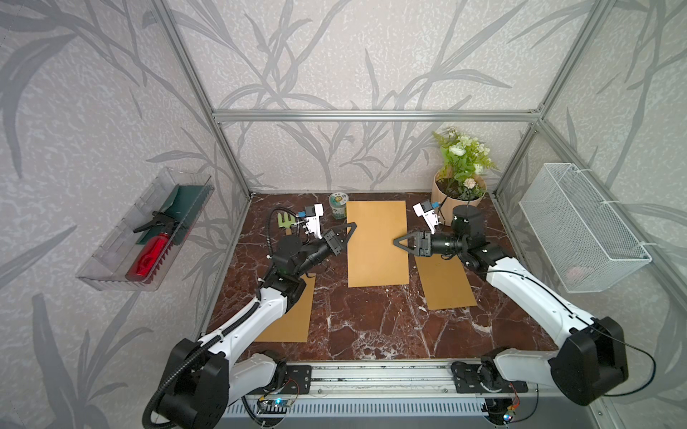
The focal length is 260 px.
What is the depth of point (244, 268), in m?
0.986
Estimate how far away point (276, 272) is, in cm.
64.2
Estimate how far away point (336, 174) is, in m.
1.204
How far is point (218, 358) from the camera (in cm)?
41.5
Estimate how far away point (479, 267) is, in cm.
58.5
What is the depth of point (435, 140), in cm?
102.8
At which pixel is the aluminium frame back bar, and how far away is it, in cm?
(380, 114), 97.0 cm
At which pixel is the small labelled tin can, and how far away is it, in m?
(338, 201), 1.086 m
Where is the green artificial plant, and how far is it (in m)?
(465, 161), 0.926 m
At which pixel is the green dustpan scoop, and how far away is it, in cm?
(183, 202), 76.7 cm
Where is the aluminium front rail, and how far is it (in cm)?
(422, 378), 76.4 cm
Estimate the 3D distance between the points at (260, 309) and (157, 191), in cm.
48.9
